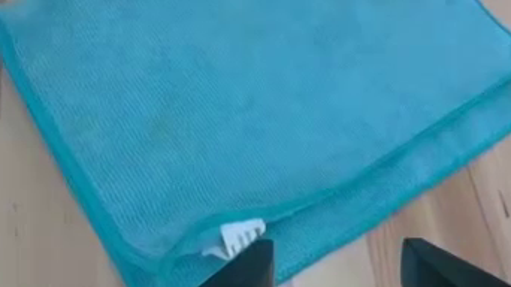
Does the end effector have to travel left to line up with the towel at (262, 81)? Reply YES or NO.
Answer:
YES
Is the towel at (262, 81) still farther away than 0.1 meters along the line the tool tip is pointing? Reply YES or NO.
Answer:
YES
